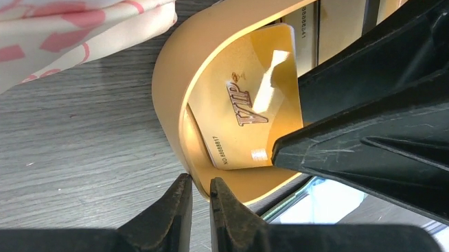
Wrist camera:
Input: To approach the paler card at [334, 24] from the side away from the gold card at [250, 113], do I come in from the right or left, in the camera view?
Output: right
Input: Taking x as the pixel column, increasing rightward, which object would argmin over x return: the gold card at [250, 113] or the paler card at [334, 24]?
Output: the gold card
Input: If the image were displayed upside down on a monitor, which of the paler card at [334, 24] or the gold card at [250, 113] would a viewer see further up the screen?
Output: the gold card
